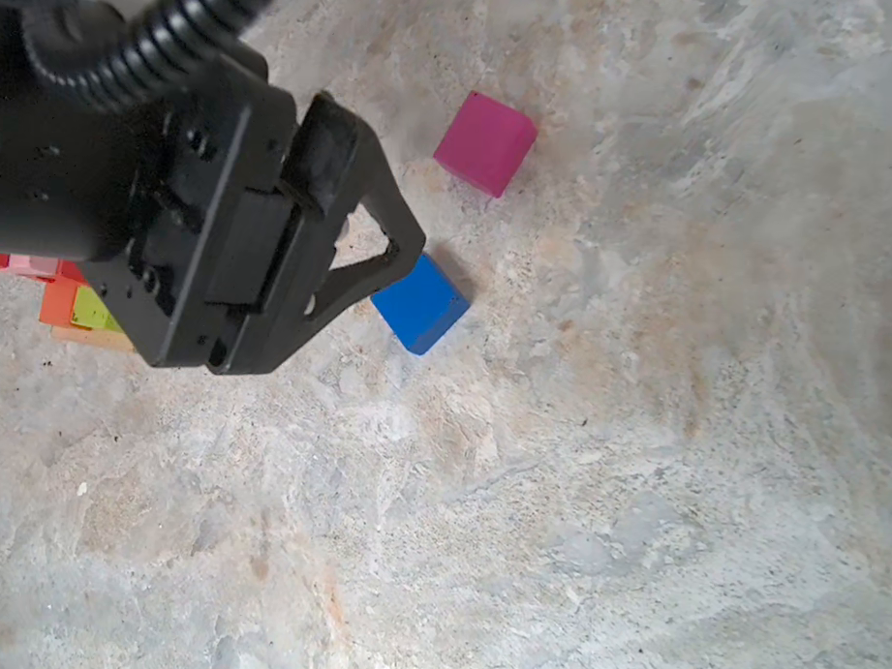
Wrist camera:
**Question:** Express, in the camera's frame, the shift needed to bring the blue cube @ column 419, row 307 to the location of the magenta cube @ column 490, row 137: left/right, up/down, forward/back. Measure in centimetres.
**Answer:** Right 2.8 cm, up 6.4 cm, back 0.4 cm.

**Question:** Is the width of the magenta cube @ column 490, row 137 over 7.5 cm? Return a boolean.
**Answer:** False

